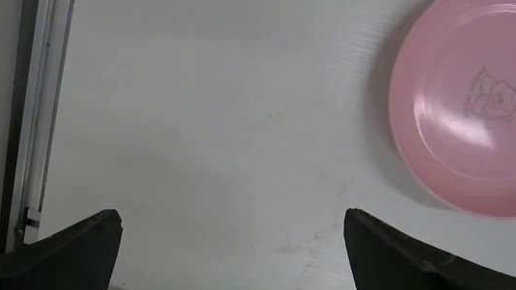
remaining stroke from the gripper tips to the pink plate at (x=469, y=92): 16.9 centimetres
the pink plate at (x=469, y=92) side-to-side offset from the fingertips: right by 19.6 centimetres
